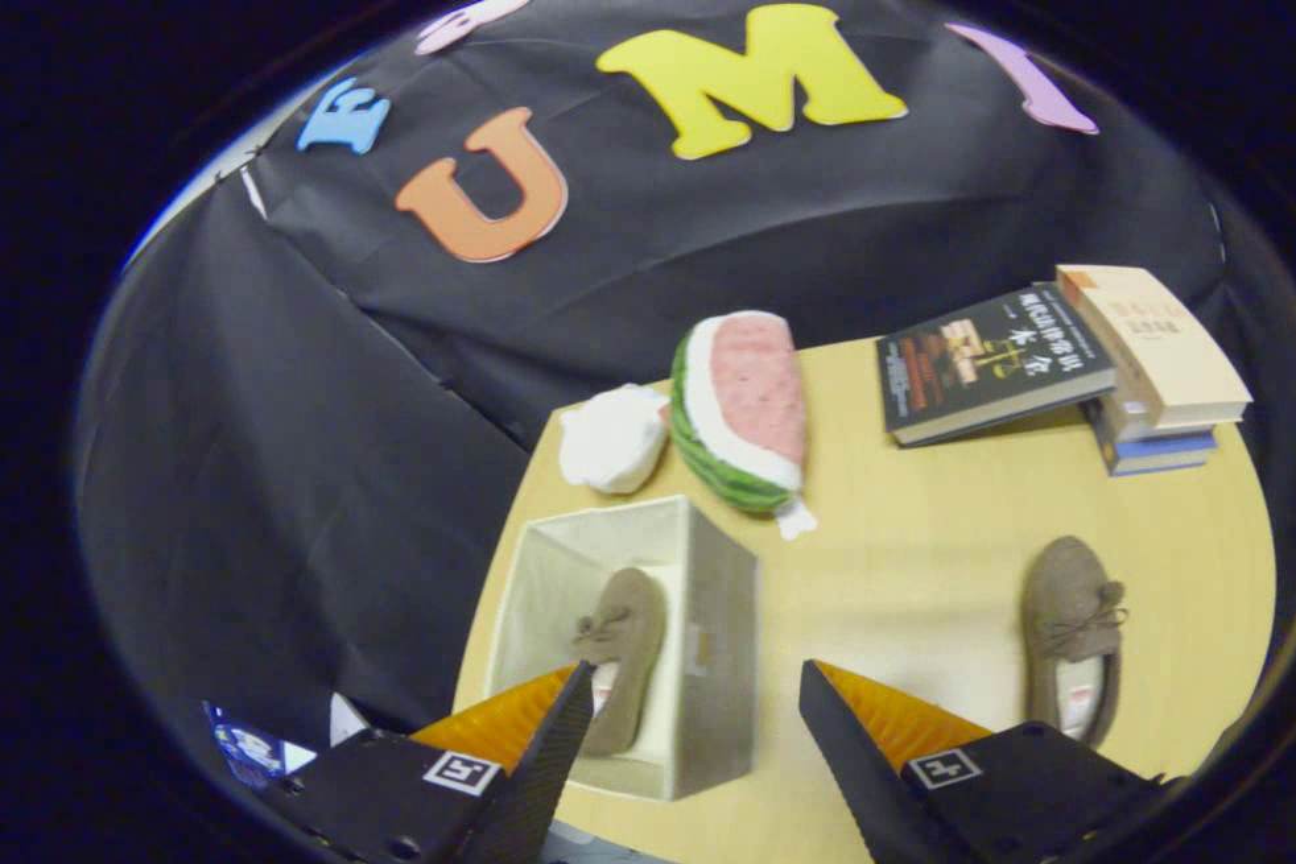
If you scanned the image starting at its right edge, which would you reach last, the watermelon plush or the dark-covered book?

The watermelon plush

Seen from the reverse side of a transparent slide of this photo, which side of the dark-covered book is the brown fuzzy shoe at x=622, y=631 on: right or left?

Right

After applying np.flipud to the image, which would appear lower, the watermelon plush or the brown fuzzy shoe?

The watermelon plush

